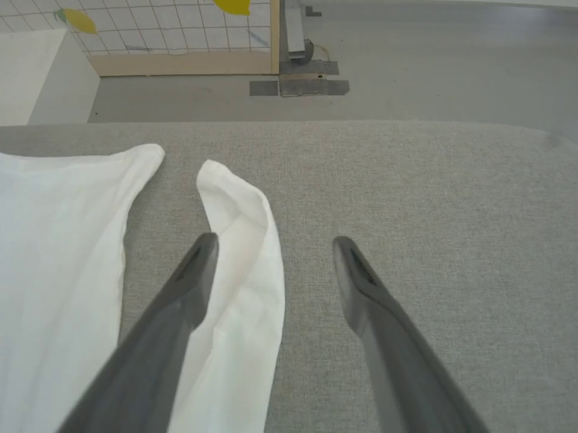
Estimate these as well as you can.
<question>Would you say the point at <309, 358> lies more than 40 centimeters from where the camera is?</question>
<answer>No.</answer>
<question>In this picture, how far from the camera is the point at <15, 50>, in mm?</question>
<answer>The depth is 582 millimeters.</answer>
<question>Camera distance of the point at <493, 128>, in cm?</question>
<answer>I'd say 29.9 centimeters.</answer>
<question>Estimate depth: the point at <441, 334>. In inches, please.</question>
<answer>Looks like 8.1 inches.</answer>
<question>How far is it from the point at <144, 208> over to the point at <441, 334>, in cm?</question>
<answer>Roughly 23.0 centimeters.</answer>
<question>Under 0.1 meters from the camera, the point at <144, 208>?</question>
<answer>No.</answer>
